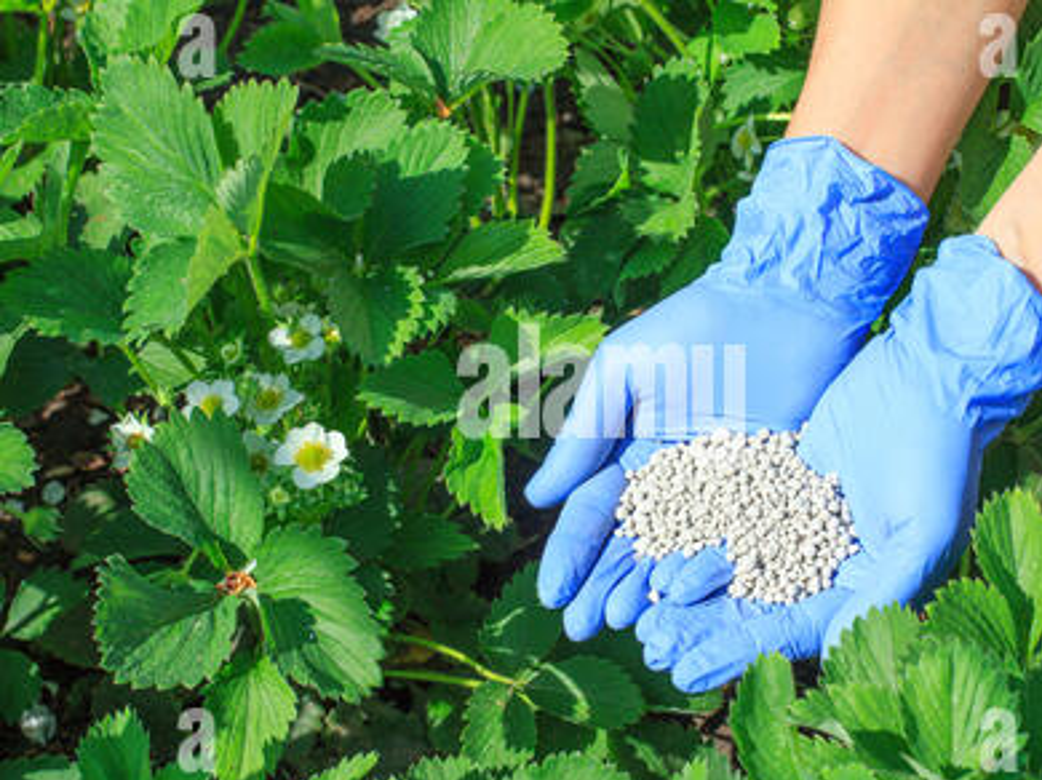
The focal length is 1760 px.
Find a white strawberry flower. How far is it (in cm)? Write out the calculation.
Location: (313, 455)
Edge pixels: (276, 460), (345, 450)
Span in pixels = sqrt((345 - 276)^2 + (460 - 450)^2) = 70 px
Real span: about 2.7 cm
Depth = focal length * real span / span in pixels = 1760 * 2.7 / 70 = 67.9 cm
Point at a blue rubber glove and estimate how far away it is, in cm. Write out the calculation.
Location: (725, 313)
Edge pixels: (538, 586), (875, 169)
Span in pixels = sqrt((875 - 538)^2 + (586 - 169)^2) = 536 px
Real span: about 23.3 cm
Depth = focal length * real span / span in pixels = 1760 * 23.3 / 536 = 76.5 cm
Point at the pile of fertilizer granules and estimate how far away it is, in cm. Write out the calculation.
Location: (741, 511)
Edge pixels: (626, 476), (858, 546)
Span in pixels = sqrt((858 - 626)^2 + (546 - 476)^2) = 242 px
Real span: about 10.2 cm
Depth = focal length * real span / span in pixels = 1760 * 10.2 / 242 = 74.2 cm
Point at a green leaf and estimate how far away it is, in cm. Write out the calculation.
Location: (156, 148)
Edge pixels: (129, 60), (183, 236)
Span in pixels = sqrt((183 - 129)^2 + (236 - 60)^2) = 184 px
Real span: about 7.0 cm
Depth = focal length * real span / span in pixels = 1760 * 7.0 / 184 = 67.0 cm
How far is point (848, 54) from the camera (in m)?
0.773
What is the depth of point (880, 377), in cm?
75.6
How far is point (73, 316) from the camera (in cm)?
69.2
